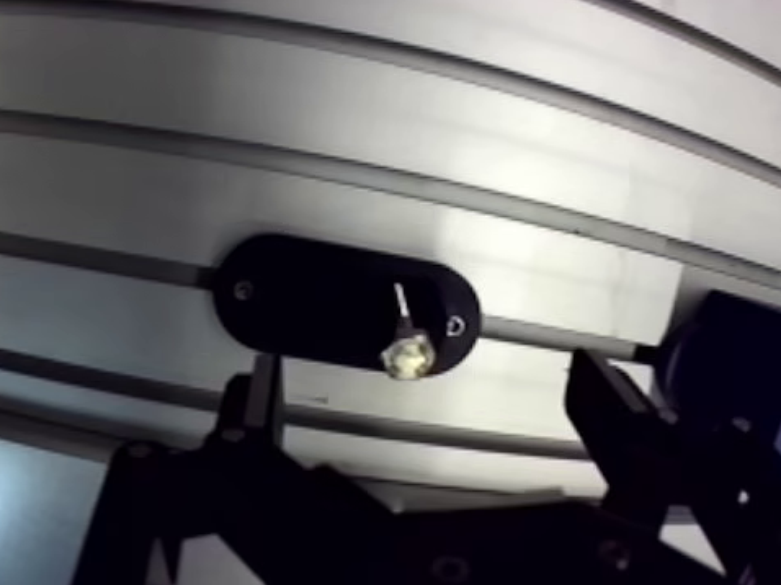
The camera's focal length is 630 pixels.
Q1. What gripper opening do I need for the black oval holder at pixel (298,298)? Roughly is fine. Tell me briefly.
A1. Best guess: 4 cm.

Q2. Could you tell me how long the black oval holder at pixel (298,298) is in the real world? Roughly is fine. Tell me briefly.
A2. Roughly 11 cm.

